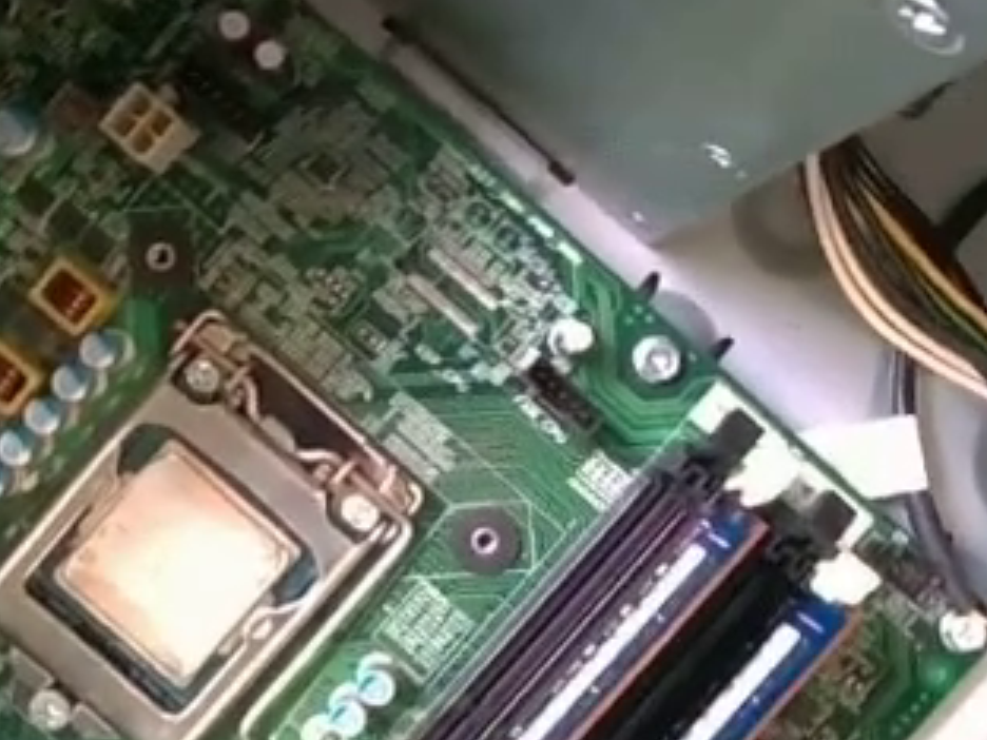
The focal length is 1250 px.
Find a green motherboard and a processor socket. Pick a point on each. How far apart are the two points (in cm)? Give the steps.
Green motherboard: at (99, 428), depth ≈ 21.5 cm
Processor socket: at (191, 570), depth ≈ 21.4 cm
Gap in the image plane ≈ 2.9 cm
Depth gap = 21.5 − 21.4 = 0.1 cm
Straight-line distance = √(gap in the image plane² + depth gap²) = √(2.9² + 0.1²) = 2.9 cm
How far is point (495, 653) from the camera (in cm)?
21.5
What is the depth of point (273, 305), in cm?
21.8
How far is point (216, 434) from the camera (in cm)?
21.4
